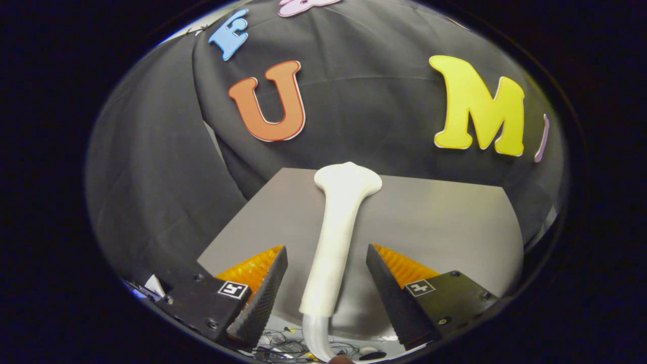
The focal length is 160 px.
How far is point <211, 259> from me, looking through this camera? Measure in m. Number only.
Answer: 0.164
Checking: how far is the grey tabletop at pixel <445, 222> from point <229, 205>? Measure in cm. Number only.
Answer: 77.4
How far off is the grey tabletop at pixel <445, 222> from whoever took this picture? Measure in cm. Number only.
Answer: 17.0
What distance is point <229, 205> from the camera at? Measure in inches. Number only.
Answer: 25.4
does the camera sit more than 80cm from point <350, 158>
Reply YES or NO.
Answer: NO
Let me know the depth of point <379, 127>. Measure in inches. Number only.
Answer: 14.0
